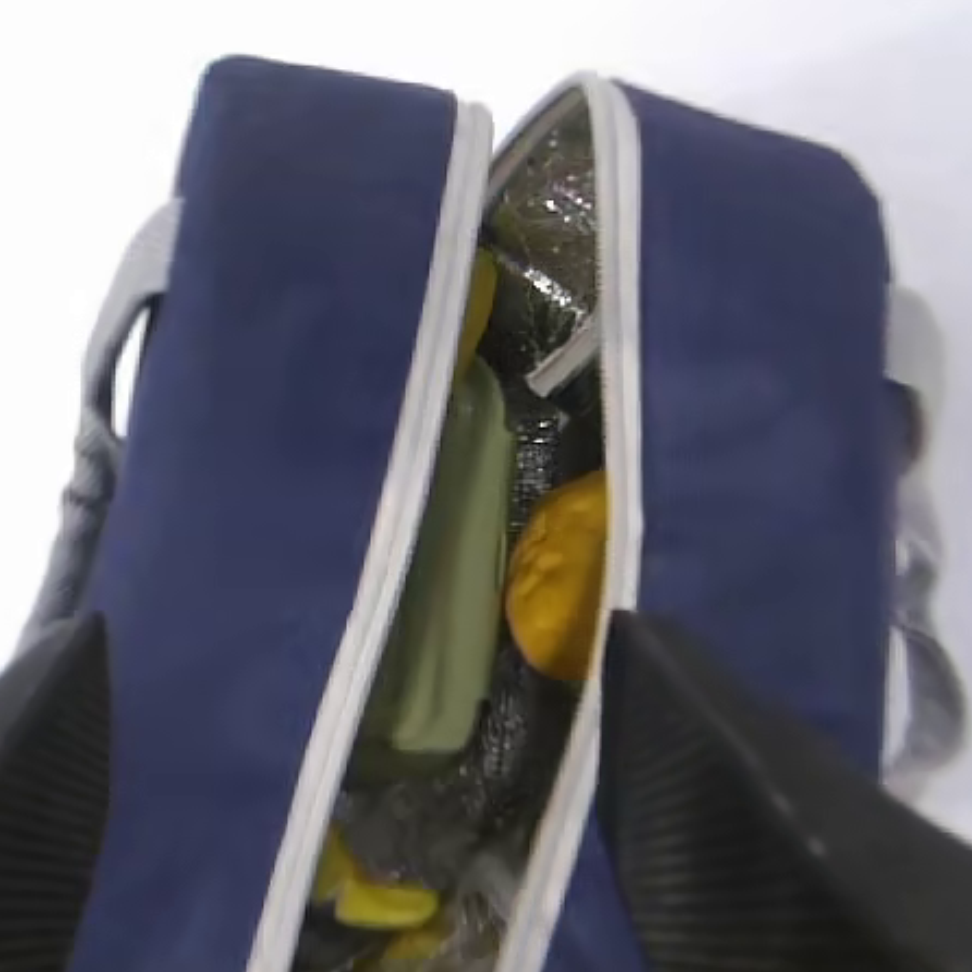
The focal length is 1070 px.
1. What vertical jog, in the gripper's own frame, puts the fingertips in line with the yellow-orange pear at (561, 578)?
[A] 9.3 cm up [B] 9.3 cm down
B
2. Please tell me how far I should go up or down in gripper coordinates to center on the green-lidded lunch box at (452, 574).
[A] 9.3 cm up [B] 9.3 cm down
B
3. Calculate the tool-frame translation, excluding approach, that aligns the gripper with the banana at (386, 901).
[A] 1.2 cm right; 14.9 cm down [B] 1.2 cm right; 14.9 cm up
A
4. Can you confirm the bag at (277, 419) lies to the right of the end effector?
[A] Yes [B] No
B
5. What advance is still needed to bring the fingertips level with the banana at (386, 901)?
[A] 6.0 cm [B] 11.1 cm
B
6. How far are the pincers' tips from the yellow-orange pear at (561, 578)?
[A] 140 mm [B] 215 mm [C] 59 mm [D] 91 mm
B
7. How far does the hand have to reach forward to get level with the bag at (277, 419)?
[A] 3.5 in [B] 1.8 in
A
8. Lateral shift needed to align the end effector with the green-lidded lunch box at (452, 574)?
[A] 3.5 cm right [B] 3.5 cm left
A
